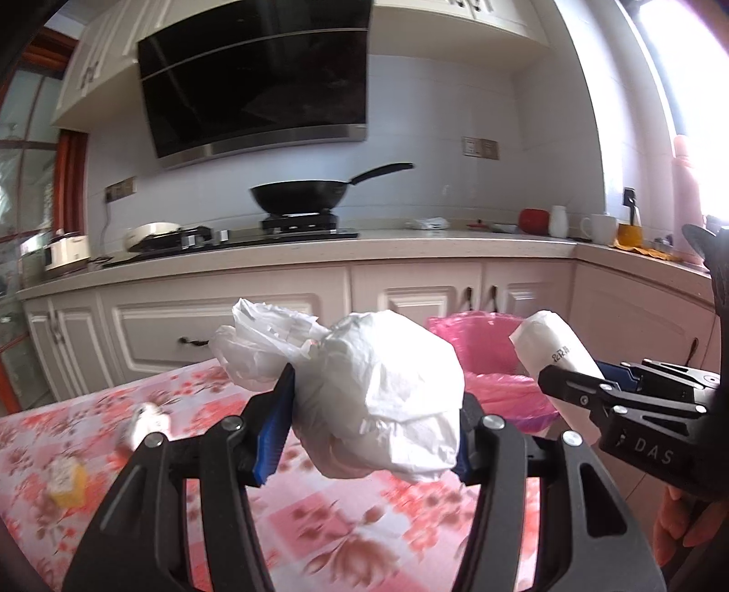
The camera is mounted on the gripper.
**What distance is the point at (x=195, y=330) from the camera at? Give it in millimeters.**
Roughly 588 mm.

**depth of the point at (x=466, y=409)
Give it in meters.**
It's 0.082 m away.

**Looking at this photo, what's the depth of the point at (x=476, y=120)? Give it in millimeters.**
Roughly 989 mm.

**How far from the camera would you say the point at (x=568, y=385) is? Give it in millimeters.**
It's about 120 mm away.

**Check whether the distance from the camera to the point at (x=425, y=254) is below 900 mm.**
yes

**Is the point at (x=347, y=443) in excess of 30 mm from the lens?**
yes

